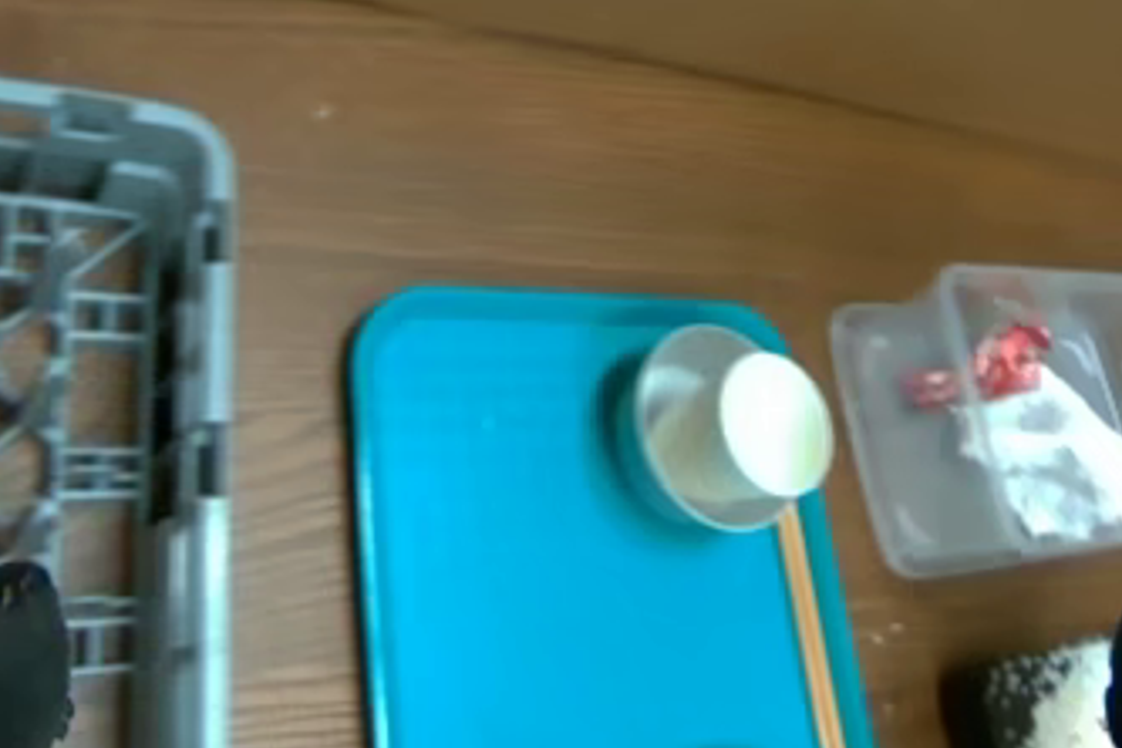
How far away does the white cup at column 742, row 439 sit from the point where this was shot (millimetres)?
572
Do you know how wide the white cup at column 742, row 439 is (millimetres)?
69
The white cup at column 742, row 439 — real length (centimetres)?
9.9
